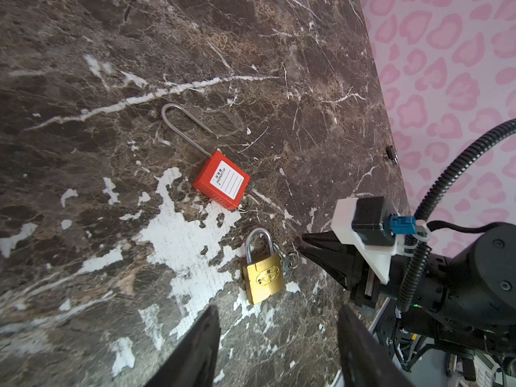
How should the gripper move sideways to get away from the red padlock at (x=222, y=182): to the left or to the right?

right

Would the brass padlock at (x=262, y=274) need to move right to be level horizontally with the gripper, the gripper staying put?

yes

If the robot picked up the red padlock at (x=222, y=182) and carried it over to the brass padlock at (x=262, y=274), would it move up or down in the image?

down

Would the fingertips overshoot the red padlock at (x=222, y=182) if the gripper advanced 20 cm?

yes

